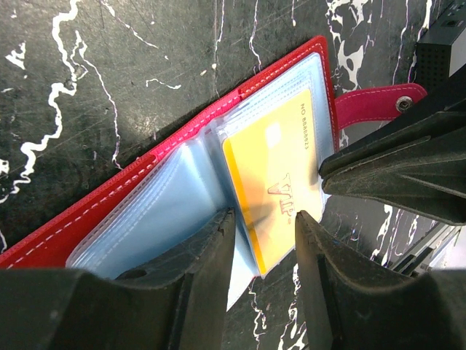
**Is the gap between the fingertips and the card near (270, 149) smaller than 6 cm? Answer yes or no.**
yes

